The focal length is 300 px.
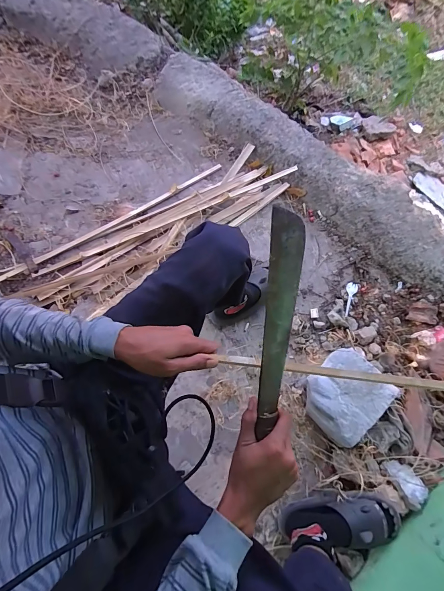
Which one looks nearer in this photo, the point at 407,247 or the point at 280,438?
the point at 280,438

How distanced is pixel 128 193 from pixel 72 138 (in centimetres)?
37.9

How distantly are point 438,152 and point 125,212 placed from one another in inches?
81.91

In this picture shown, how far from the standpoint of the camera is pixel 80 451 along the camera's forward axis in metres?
0.447

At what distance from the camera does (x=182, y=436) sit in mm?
875

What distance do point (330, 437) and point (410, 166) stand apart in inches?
69.75

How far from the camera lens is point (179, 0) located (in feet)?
6.344

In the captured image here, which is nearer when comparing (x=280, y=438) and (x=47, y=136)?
(x=280, y=438)

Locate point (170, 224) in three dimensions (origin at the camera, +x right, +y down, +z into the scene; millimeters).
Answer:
(-187, -260, 1093)

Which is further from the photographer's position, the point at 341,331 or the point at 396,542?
the point at 341,331

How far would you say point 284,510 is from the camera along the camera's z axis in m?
0.812

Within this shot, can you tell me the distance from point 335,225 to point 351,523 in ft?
3.114

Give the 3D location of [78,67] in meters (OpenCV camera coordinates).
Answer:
(-0.682, -1.089, 1.426)

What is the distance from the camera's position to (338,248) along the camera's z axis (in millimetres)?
1143

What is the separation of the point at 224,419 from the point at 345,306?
0.553 m

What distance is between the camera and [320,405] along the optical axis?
0.845 metres

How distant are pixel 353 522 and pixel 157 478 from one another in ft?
2.107

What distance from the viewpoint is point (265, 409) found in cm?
41.0

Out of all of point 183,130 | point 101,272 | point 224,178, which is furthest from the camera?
point 183,130

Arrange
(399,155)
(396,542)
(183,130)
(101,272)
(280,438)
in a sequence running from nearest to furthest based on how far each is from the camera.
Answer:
(280,438) < (396,542) < (101,272) < (183,130) < (399,155)

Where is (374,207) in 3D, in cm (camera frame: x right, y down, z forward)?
(57.2, -32.9, 112.1)

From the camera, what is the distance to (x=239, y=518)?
38.0cm

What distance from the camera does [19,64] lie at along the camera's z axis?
142.0cm
